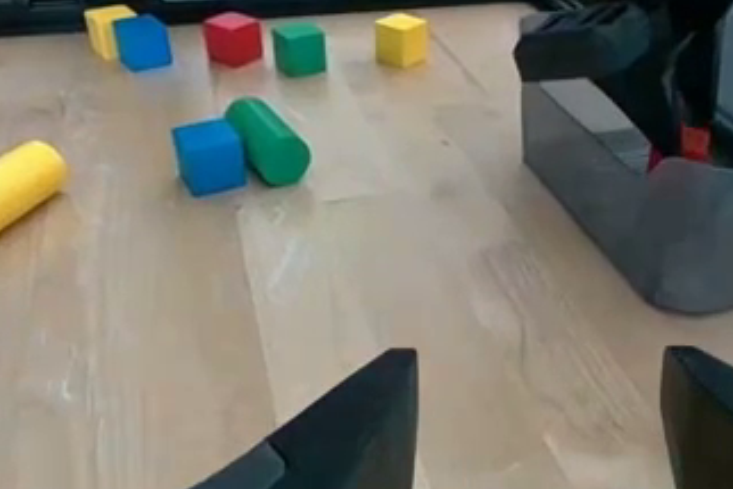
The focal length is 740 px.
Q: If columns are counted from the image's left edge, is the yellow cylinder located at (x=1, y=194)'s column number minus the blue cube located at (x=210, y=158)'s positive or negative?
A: Negative
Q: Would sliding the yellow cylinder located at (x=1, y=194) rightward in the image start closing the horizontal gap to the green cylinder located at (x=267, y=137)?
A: Yes
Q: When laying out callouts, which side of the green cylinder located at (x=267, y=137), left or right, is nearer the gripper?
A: Right
